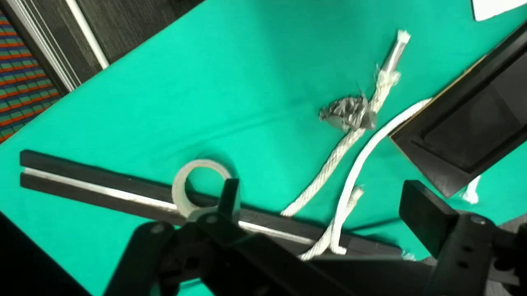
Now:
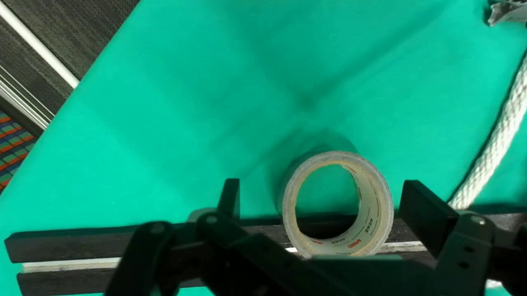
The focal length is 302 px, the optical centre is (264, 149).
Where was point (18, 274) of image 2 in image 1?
[21, 173]
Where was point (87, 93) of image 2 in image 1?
[91, 87]
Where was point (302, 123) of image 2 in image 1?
[206, 139]
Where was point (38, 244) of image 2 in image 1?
[38, 159]
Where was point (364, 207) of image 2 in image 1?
hidden
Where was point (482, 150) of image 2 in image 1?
[307, 186]
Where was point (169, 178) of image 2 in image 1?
[123, 146]
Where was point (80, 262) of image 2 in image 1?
[58, 177]
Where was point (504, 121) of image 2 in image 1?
[320, 173]
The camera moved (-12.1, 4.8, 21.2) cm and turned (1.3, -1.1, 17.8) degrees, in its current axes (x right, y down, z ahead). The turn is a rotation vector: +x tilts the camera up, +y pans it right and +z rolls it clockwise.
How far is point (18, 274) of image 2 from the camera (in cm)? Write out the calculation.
In image 1: (21, 173)
Lens distortion: small
Corrected for the turn = (21, 173) rotated by (-1.3, 1.1, -17.8) degrees = (49, 251)
Shift in x = 49 - 18 = 31 px
Pixels from centre = 49 - 264 = -215 px
Depth = (focal length * move right - pixels from centre * move ahead) / shift = (302 * (-12.1) - (-215) * 21.2) / 31 = (-3654.2 - (-4558)) / 31 = 903.8 / 31 = 29.2 cm
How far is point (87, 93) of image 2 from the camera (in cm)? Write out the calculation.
In image 1: (91, 87)
Lens distortion: small
Corrected for the turn = (91, 87) rotated by (-1.3, 1.1, -17.8) degrees = (90, 149)
Shift in y = 149 - 93 = 56 px
Pixels from centre = 149 - 149 = 0 px
Depth = (focal length * move down - pixels from centre * move ahead) / shift = (302 * 4.8 - 0 * 21.2) / 56 = (1449.6 - 0) / 56 = 1449.6 / 56 = 25.9 cm
